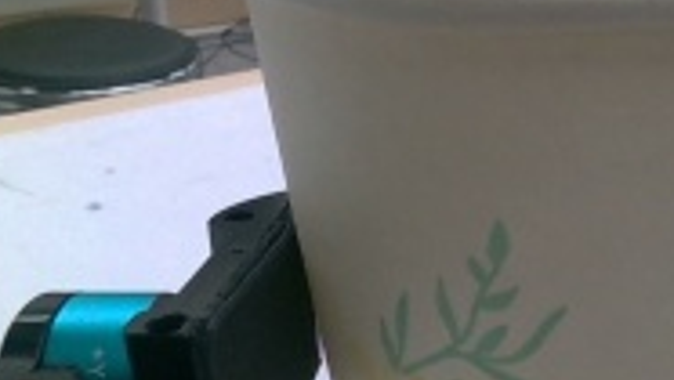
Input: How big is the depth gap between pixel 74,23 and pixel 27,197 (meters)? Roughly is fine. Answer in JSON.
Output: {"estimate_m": 0.96}
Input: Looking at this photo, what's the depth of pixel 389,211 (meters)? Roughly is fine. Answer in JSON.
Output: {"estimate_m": 0.07}
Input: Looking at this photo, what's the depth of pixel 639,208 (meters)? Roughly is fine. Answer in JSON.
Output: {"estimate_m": 0.06}
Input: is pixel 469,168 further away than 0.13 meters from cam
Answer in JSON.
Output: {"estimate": false}
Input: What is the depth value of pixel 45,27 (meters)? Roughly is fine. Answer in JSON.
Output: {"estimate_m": 1.29}
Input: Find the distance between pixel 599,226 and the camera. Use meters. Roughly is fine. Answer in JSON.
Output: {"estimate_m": 0.06}
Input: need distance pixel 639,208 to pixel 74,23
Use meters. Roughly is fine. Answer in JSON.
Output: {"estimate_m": 1.35}
